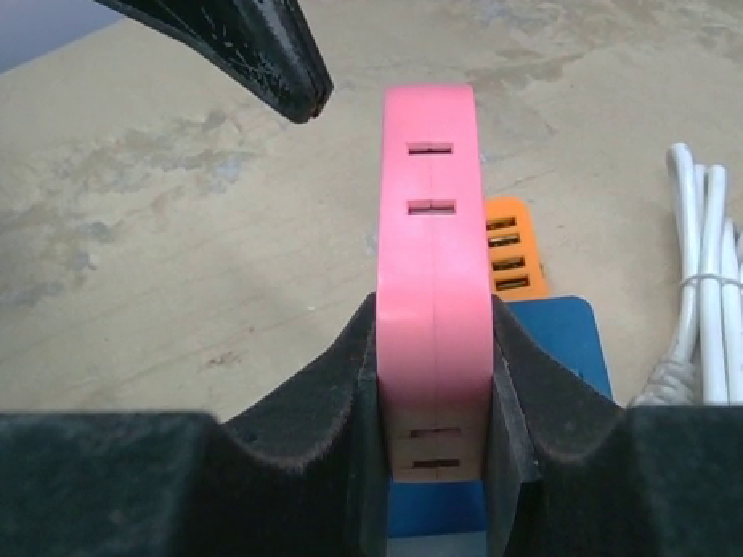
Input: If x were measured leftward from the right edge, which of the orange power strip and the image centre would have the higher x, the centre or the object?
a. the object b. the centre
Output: b
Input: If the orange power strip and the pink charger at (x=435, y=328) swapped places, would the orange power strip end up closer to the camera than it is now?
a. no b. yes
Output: b
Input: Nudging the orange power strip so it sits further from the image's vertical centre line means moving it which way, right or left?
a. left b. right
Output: b
